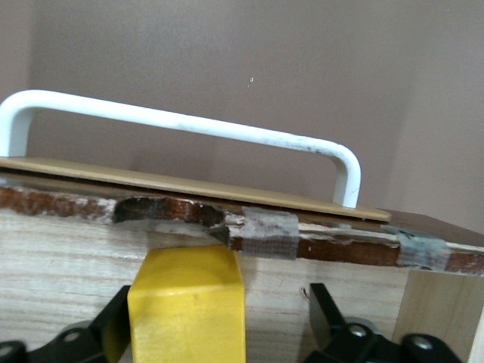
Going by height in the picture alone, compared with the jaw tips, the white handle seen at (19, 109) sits higher.
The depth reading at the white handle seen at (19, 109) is 119 millimeters.
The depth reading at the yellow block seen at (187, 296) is 120 millimeters.
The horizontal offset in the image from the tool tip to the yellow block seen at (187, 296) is 13 millimeters to the left.
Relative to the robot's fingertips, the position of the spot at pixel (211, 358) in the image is lower.
